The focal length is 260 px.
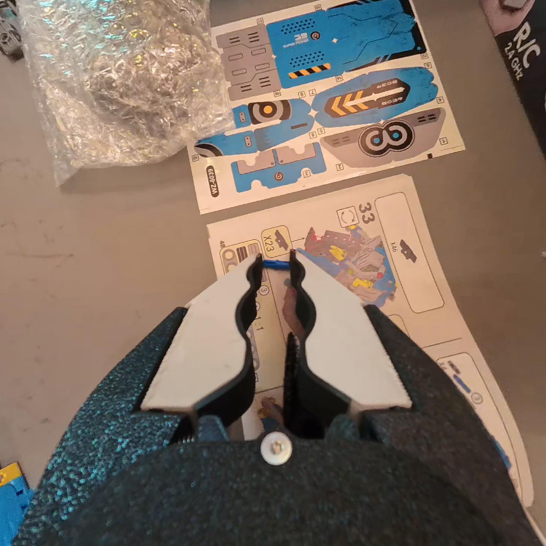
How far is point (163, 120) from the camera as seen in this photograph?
0.145 meters

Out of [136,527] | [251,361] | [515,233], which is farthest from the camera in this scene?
[515,233]

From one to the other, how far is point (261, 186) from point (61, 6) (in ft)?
0.439

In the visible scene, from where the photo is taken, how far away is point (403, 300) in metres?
0.145

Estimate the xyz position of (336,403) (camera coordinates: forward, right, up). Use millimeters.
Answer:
(65, 16, -34)

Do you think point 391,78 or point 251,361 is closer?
point 251,361

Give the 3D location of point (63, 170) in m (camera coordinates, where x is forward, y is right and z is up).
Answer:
(0.167, -0.128, 0.063)

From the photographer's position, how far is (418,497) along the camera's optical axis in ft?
0.141

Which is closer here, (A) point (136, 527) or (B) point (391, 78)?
(A) point (136, 527)

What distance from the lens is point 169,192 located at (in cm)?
17.3

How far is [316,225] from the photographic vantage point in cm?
15.9

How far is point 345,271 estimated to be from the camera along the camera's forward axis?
15.2 cm

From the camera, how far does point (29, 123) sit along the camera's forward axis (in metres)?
0.189

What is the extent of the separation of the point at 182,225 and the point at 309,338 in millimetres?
122

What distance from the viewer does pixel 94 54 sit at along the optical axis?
0.137m

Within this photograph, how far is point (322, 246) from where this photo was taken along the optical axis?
0.513 ft

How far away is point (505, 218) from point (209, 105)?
0.180m

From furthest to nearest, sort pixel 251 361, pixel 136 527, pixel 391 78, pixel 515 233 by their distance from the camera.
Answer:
pixel 391 78, pixel 515 233, pixel 251 361, pixel 136 527

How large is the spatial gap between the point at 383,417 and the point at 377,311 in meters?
0.039

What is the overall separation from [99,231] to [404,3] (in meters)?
0.254

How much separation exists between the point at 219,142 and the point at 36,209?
12.9cm

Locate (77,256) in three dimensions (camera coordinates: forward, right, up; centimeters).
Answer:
(17.1, -12.4, 1.0)

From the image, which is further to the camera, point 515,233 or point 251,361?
point 515,233
